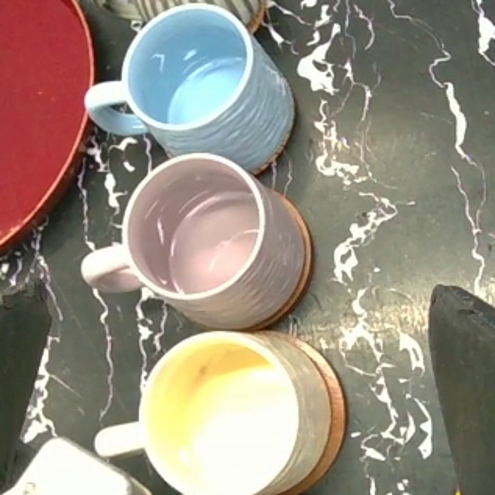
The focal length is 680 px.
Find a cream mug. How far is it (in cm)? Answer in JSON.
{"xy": [231, 427], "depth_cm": 39.9}
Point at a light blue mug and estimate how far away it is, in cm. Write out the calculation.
Pixel: (200, 86)
Opposite edges: (133, 41), (271, 161)
Size in the image = √((271 - 133)² + (161 - 41)²) = 183 px
Real size ≈ 12.5 cm
Depth = focal length · real size / size in the image = 680 · 12.5 / 183 = 46.4 cm
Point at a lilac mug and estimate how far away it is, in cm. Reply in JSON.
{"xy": [214, 247], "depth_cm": 47.7}
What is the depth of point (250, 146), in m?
0.46
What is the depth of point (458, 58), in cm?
48.8
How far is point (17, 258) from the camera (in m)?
0.54
